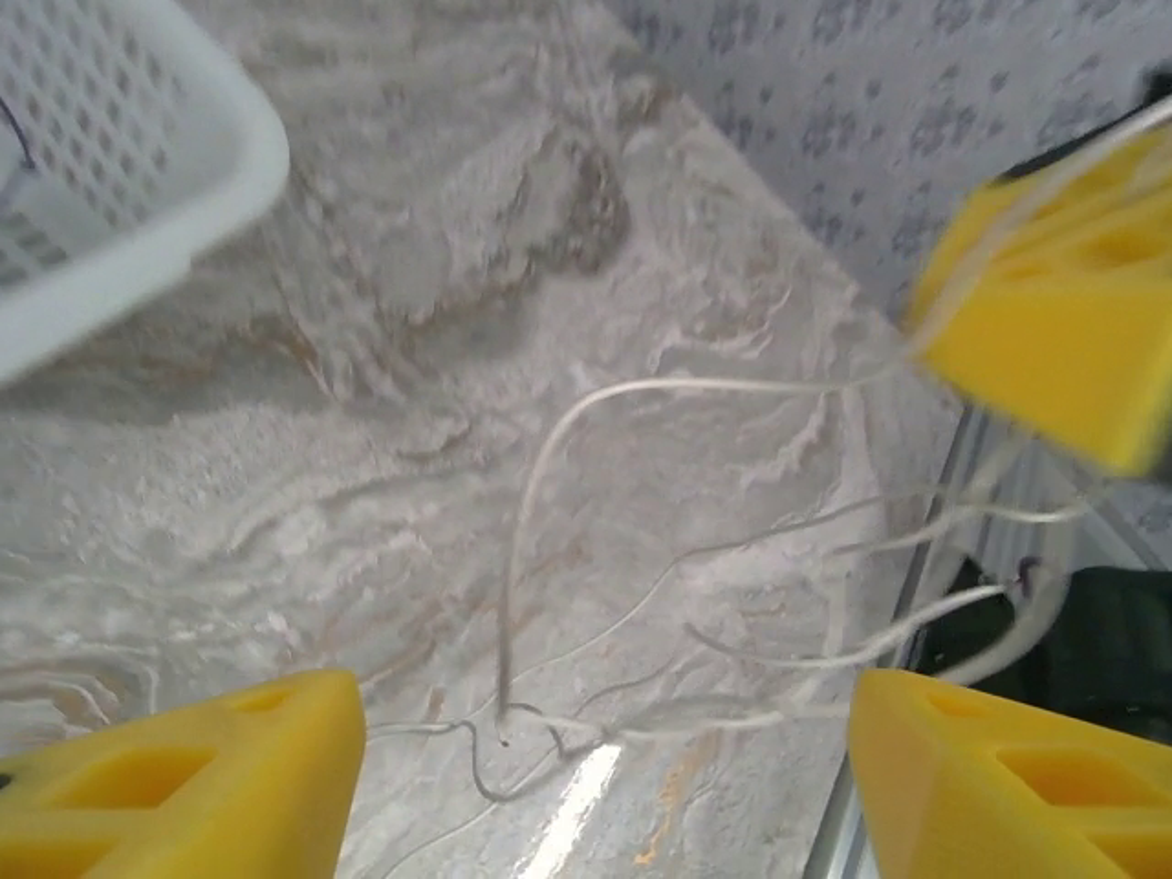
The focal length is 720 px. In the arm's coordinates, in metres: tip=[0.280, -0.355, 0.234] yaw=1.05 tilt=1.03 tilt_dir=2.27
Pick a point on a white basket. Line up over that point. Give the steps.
White basket: at (156, 145)
Where the gripper would land: (313, 782)
Error right in the picture ≈ -0.103 m
Error up in the picture ≈ 0.195 m
Picture right, in the arm's axes = (cos(yaw), sin(yaw)) = (cos(1.05), sin(1.05)) = (0.498, 0.867)
Picture up, in the arm's axes = (-sin(yaw), cos(yaw)) = (-0.867, 0.498)
Move = error right × picture right + error up × picture up = -0.103 × (0.498, 0.867) + 0.195 × (-0.867, 0.498) = (-0.220, 0.008) m
New position = tip + move = (0.280, -0.355) + (-0.220, 0.008) = (0.060, -0.347) m
Distance to move = √((-0.220)² + 0.008²) = 0.220 m
Lined up to begin with (within 0.02 m)? 0.220 ≥ 0.02, so no
